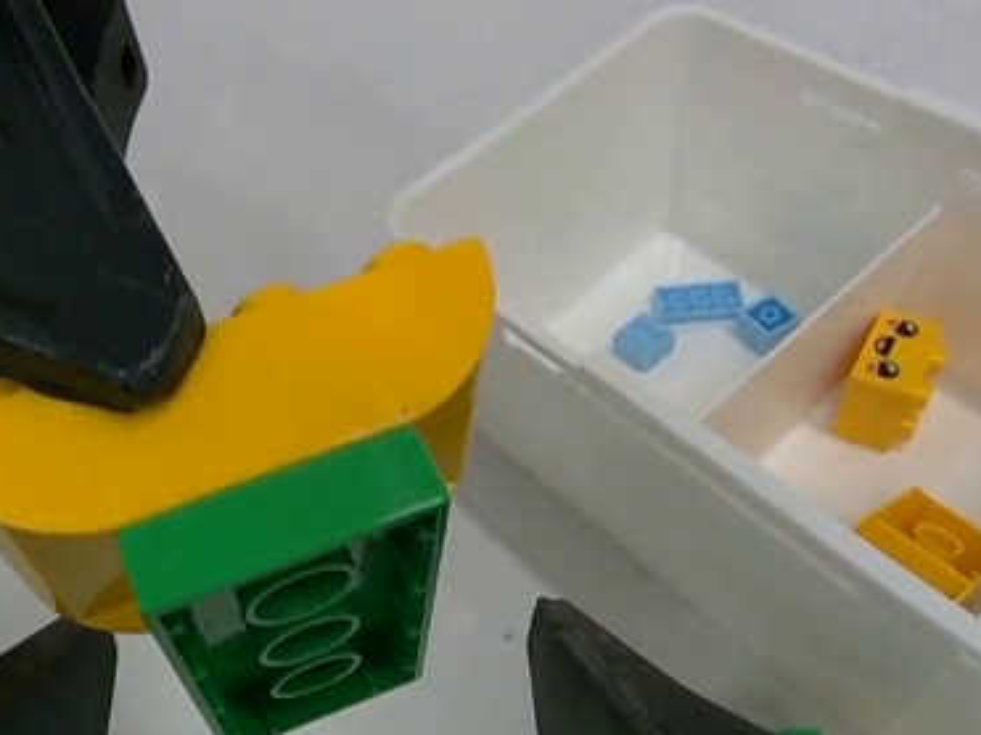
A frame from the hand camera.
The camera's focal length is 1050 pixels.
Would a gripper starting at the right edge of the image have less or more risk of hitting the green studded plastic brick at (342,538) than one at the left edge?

less

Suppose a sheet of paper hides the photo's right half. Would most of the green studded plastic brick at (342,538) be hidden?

no

